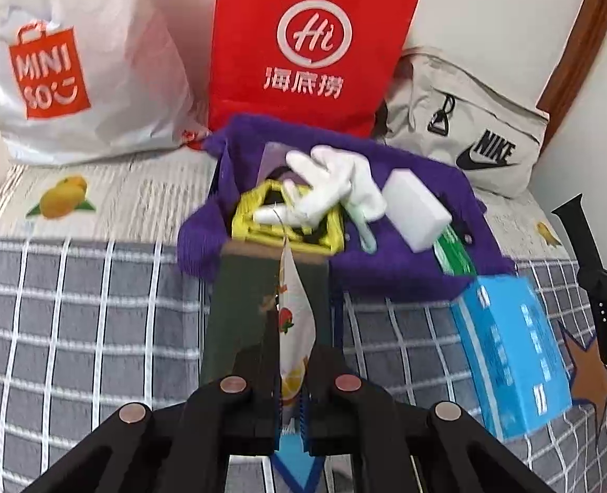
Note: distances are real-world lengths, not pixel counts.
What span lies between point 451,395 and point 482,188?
1.216 ft

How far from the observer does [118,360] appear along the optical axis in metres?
0.199

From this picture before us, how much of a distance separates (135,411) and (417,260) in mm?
320

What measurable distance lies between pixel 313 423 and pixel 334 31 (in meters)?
0.372

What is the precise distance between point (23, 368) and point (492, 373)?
0.396 meters

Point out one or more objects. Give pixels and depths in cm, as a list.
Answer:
- checked blanket [45,320]: 19.5 cm
- white printed pouch [295,320]: 10.4 cm

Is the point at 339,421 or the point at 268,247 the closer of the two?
the point at 339,421

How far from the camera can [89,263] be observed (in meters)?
0.226

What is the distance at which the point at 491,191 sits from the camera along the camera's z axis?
499mm

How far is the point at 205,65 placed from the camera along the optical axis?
413 millimetres

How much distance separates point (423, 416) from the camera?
67 millimetres

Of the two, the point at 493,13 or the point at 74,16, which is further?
the point at 493,13

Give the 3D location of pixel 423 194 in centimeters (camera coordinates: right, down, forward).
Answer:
(12.9, -5.4, 32.6)

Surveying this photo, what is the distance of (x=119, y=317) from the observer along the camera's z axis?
8.56 inches

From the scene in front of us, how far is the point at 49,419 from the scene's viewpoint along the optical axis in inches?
6.10

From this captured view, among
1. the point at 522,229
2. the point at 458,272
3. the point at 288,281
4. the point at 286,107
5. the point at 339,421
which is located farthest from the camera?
the point at 522,229

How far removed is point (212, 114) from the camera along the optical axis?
0.380 metres

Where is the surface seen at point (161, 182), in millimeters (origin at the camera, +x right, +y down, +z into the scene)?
(-154, -70, 324)
